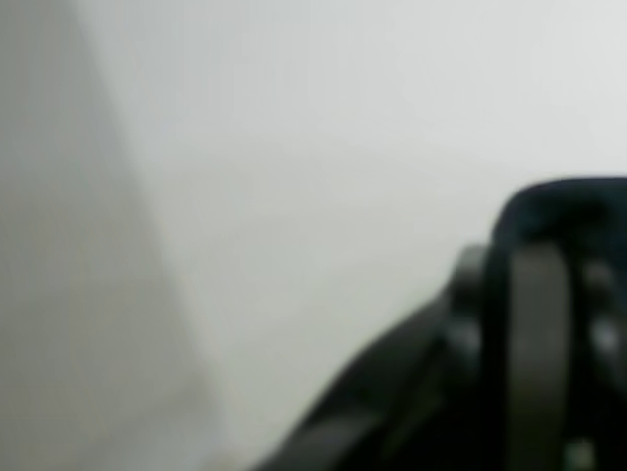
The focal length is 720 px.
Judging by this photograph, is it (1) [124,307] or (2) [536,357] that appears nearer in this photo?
(2) [536,357]

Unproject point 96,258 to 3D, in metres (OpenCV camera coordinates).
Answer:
(-0.040, 0.005, 0.154)

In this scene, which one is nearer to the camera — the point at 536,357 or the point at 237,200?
the point at 536,357

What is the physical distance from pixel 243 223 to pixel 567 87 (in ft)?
0.216

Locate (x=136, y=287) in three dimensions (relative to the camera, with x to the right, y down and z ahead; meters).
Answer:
(-0.032, 0.011, 0.151)

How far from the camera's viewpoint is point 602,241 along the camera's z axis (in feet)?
0.393

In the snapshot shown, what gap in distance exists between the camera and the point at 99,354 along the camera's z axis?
5.99 inches

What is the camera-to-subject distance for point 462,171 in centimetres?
13.3

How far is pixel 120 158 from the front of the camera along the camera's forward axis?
0.506 feet

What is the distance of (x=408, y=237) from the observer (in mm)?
136

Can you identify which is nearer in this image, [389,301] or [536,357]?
[536,357]

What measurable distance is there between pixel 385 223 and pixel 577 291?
0.151 ft

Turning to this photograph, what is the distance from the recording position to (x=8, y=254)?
16.0cm

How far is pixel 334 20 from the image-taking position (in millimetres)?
143

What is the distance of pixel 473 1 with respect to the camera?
13.5 cm

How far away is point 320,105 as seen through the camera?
143mm

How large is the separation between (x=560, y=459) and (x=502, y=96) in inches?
2.75

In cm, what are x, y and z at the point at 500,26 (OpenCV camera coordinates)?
(3.4, -3.9, 13.4)

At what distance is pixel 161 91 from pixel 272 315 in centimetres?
4.7

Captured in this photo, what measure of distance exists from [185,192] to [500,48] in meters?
0.065

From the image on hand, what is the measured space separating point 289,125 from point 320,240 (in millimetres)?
22
